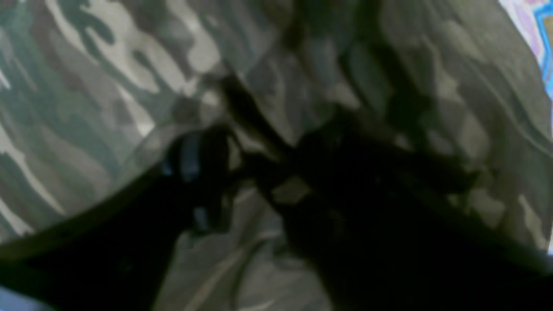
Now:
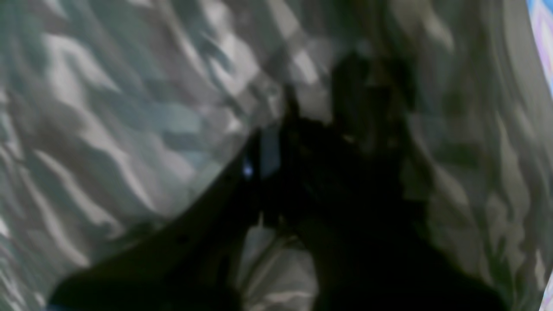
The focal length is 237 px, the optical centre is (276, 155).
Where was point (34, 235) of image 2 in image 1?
out of view
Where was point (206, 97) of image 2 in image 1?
[79, 64]
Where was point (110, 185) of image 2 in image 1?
[11, 185]
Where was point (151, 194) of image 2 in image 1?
[55, 188]
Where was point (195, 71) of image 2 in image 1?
[58, 34]
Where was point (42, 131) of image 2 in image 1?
out of view
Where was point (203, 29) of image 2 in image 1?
out of view
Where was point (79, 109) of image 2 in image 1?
out of view
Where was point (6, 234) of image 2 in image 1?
out of view
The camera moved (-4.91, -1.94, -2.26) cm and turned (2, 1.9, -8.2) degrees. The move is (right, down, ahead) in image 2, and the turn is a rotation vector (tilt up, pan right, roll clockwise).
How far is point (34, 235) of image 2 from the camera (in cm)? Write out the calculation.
Match in image 1: out of view, so can't triangulate
Depth by eye ≈ 15.9 cm
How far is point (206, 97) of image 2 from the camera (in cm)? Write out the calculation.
Match in image 1: (79, 64)
Lens distortion: small
Without the rotation = (79, 64) rotated by (-2, -1.9, 8.2) degrees = (83, 43)
Parallax in x = 83 - 206 = -123 px
Pixels from centre = 83 - 276 = -193 px
Depth = (focal length * move right - pixels from centre * move ahead) / parallax = (237 * (-4.91) - (-193) * (-2.26)) / (-123) = (-1163.67 - 436.18) / (-123) = -1599.85 / (-123) = 13.0 cm
